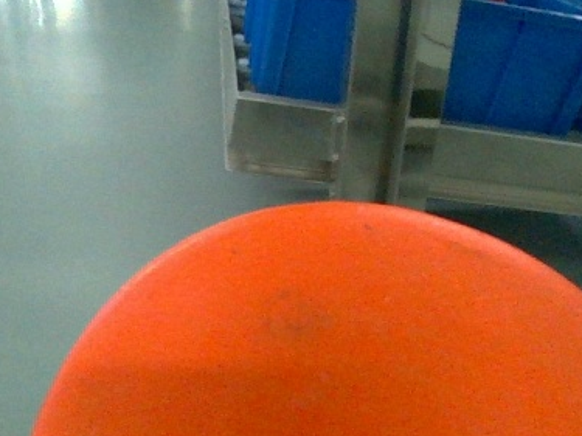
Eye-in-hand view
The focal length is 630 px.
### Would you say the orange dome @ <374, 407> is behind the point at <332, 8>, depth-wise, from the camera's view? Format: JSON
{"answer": false}

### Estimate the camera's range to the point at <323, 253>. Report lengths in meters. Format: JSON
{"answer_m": 0.085}

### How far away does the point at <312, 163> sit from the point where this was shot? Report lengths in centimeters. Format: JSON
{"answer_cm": 84.3}

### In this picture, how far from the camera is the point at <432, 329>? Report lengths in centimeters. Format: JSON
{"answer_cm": 7.7}

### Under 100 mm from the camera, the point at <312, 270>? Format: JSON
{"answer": true}

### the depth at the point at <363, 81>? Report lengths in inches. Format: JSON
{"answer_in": 28.6}

